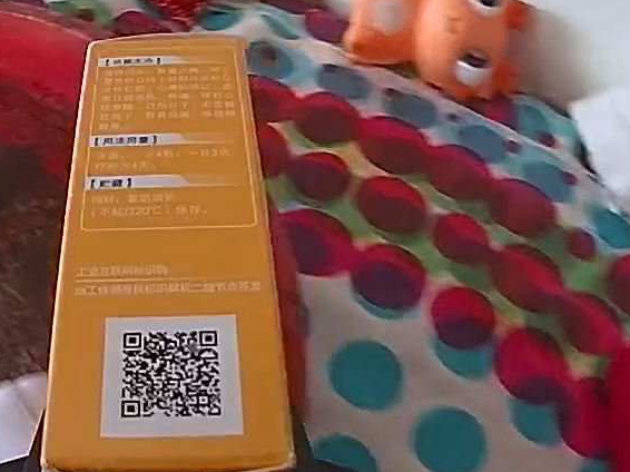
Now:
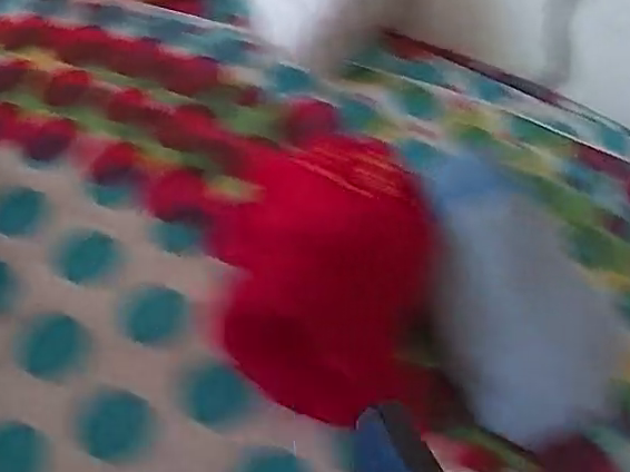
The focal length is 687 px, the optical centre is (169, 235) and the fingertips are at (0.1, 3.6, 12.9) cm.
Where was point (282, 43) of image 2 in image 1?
[605, 181]
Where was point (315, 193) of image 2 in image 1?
out of view
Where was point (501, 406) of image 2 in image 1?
out of view
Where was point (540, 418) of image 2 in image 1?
out of view
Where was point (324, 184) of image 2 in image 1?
out of view
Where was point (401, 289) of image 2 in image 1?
out of view
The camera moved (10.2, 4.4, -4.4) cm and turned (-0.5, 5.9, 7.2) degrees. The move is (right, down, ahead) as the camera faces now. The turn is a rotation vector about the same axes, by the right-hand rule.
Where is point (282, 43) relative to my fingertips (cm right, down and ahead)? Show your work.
Same point in image 1: (605, 181)
Lens distortion: too large to triangulate
Estimated depth ≈ 29.3 cm
Right of the camera ≈ 5.0 cm
Down from the camera ≈ -8.5 cm
From the fingertips = (right, down, depth) − fingertips = (5.0, -8.5, 29.3) − (0.1, 3.6, 12.9) = (4.9, -12.1, 16.4) cm
Is that point where the fingertips would close? no
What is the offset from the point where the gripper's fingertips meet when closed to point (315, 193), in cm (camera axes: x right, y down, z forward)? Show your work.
Same point in image 1: out of view, so can't triangulate
Estimated depth ≈ 20.4 cm
Right of the camera = (x − centre x) × depth ÷ focal length = (315 − 169) × 20.4 ÷ 687 = 4.3 cm
Down from the camera = (y − centre y) × depth ÷ focal length = (193 − 235) × 20.4 ÷ 687 = -1.2 cm
From the fingertips = (right, down, depth) − fingertips = (4.3, -1.2, 20.4) − (0.1, 3.6, 12.9) = (4.2, -4.8, 7.5) cm
Is that point where the fingertips would close? no
